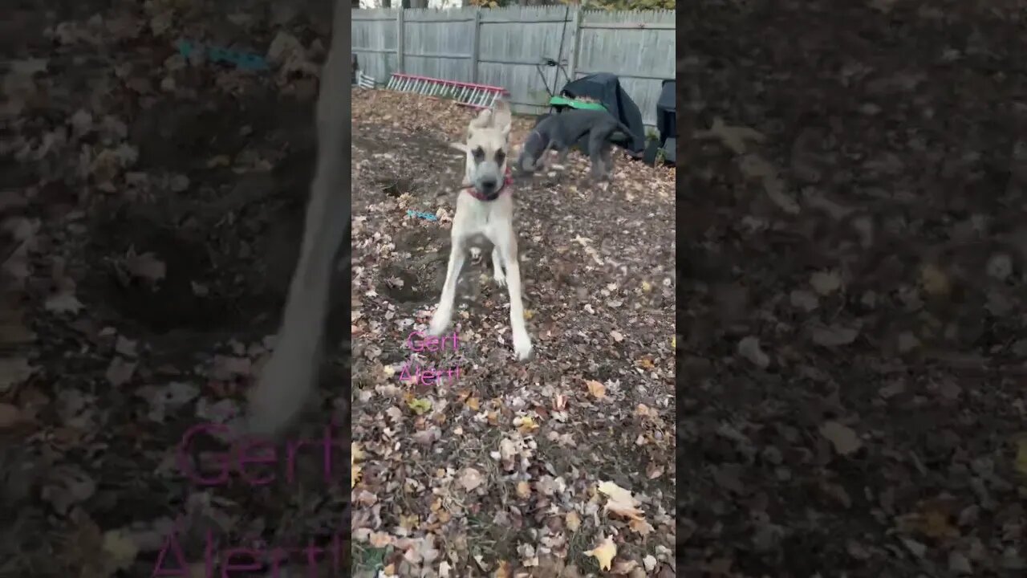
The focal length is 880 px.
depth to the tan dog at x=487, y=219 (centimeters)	339
